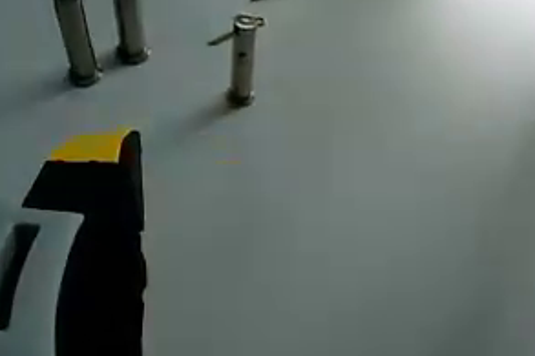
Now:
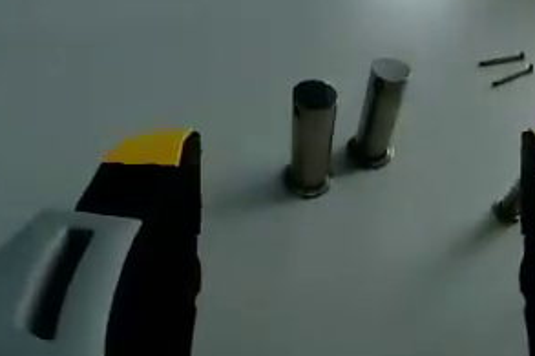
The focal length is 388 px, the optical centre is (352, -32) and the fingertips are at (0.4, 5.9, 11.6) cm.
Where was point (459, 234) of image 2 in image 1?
[193, 114]
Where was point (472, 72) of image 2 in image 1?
out of view
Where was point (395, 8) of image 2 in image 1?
out of view
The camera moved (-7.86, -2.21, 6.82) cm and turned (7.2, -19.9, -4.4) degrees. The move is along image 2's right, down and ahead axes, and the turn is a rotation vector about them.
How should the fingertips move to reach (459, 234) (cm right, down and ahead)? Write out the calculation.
Same point in image 1: (193, 114)
Lens distortion: too large to triangulate
Estimated depth ≈ 15.6 cm
Right of the camera ≈ 5.3 cm
Down from the camera ≈ 13.4 cm
Offset = (right, down, depth) - fingertips = (5.3, 13.4, 15.6) - (0.4, 5.9, 11.6) = (4.9, 7.5, 4.0) cm
Between the fingers? no
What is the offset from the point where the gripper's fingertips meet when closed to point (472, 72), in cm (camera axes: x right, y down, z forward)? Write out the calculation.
Same point in image 1: out of view, so can't triangulate
Estimated depth ≈ 29.3 cm
Right of the camera ≈ 9.6 cm
Down from the camera ≈ 8.3 cm
Offset = (right, down, depth) - fingertips = (9.6, 8.3, 29.3) - (0.4, 5.9, 11.6) = (9.2, 2.4, 17.7) cm
Between the fingers? no
